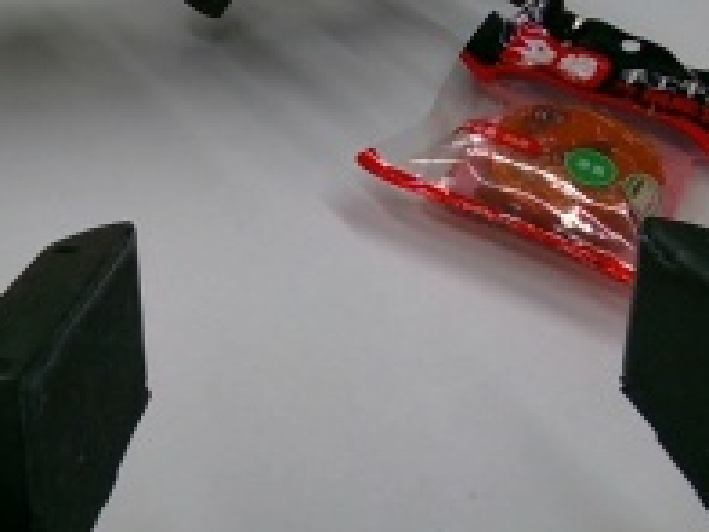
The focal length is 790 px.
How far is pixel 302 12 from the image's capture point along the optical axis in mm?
371

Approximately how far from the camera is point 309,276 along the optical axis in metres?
0.251

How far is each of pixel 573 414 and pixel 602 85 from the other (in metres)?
0.155

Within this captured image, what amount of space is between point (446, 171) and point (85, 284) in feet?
0.644

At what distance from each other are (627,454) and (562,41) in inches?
7.60

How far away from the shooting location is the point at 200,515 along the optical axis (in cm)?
19.4

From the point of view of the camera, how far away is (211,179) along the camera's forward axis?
0.925 feet

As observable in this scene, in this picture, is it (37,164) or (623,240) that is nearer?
(623,240)

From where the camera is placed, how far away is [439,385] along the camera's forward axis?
0.224 m

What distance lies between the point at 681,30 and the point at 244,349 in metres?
0.270

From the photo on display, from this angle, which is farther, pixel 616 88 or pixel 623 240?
pixel 616 88

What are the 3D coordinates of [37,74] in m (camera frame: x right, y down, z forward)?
(-0.135, -0.082, 0.325)

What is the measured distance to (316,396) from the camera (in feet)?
0.722

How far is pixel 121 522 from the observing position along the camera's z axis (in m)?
0.192

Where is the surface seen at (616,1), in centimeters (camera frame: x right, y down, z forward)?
(13.1, -13.2, 39.0)

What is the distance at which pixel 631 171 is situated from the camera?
26.2 centimetres

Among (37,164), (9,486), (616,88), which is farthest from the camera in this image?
(616,88)

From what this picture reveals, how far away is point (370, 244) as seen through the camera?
26.3cm

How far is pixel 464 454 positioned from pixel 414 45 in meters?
0.208

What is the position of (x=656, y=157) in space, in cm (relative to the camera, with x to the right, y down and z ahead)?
(10.5, -3.8, 27.6)

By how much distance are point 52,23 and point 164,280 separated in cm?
17.9

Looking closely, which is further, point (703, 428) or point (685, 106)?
point (685, 106)

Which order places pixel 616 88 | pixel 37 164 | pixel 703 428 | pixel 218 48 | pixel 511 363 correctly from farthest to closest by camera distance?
1. pixel 218 48
2. pixel 616 88
3. pixel 37 164
4. pixel 511 363
5. pixel 703 428
